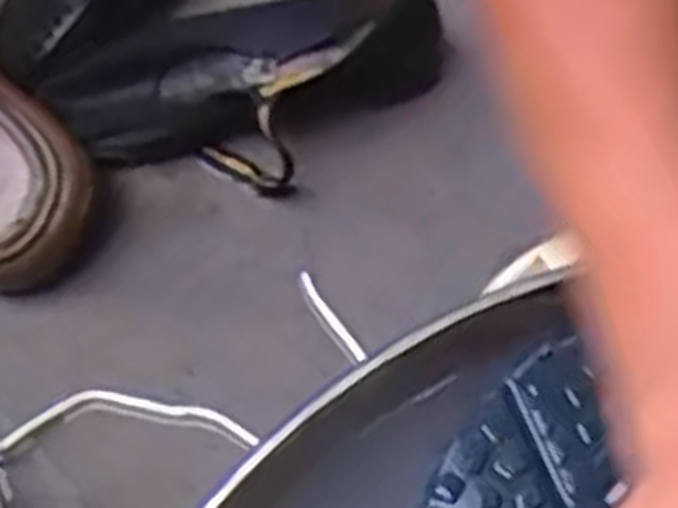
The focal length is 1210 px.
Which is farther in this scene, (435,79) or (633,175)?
(435,79)

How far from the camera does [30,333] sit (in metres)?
0.67

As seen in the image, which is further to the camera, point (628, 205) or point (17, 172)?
point (17, 172)

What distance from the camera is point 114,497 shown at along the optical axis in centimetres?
62.2

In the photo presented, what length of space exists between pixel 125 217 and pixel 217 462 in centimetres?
17.0

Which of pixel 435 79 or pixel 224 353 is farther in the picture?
pixel 435 79

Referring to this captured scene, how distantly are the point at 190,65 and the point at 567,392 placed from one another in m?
0.38

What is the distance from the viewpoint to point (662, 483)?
1.124 feet

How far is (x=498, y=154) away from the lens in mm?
699

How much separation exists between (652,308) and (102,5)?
0.49 metres

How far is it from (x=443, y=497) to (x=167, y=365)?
0.26 m

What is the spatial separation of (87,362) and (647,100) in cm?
39.7

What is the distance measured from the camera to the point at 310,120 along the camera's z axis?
0.71 metres

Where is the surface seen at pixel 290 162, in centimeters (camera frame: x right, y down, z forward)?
(-2.8, -5.3, 70.3)

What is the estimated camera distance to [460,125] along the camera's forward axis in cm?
71.6

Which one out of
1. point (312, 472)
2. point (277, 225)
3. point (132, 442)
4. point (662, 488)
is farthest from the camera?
point (277, 225)

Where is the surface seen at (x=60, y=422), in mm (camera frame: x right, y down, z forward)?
(-149, 90, 646)

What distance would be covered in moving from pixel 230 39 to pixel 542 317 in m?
0.34

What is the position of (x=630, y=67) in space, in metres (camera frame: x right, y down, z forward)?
(0.086, -0.055, 0.358)

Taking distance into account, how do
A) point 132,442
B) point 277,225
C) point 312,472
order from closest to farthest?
1. point 312,472
2. point 132,442
3. point 277,225

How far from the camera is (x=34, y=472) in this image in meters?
0.64

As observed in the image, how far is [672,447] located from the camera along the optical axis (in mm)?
339

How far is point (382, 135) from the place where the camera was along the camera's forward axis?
73.8cm
